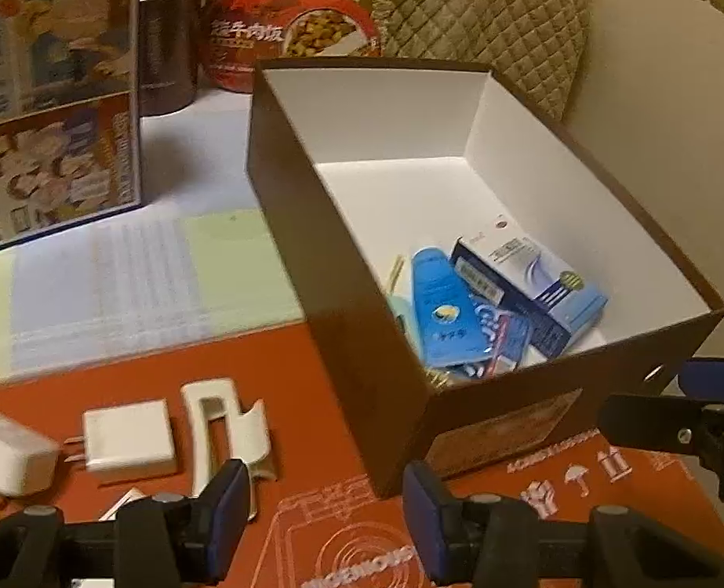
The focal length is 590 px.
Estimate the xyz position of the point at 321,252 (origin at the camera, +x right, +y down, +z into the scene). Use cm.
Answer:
(-2.6, -2.6, 36.7)

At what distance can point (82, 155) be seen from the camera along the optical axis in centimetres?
40.6

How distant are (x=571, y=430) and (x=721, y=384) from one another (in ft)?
0.56

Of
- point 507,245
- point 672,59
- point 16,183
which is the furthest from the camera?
point 672,59

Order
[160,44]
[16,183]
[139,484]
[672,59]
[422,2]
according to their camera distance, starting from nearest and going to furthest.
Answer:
1. [139,484]
2. [16,183]
3. [160,44]
4. [422,2]
5. [672,59]

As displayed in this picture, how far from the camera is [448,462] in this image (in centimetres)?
32.6

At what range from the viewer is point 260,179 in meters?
0.49

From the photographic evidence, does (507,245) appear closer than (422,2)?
Yes

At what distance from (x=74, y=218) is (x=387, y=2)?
1.573 ft

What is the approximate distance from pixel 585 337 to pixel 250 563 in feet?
1.04

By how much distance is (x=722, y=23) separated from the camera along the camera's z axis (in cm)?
69.4

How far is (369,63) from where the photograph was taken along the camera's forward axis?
0.50 meters

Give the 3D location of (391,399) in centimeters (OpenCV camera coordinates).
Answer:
(1.5, 5.4, 30.0)

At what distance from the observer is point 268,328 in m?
0.42

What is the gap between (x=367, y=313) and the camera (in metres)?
0.31

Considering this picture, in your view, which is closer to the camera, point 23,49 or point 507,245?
point 23,49

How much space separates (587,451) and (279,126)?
325mm

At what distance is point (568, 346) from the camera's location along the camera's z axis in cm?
44.0

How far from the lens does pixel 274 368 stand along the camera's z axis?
1.294ft

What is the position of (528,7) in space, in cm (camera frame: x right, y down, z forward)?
(25.3, -43.2, 78.2)

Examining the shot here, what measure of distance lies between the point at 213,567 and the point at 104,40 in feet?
1.23

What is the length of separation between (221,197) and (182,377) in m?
0.20

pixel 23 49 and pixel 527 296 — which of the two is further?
pixel 527 296
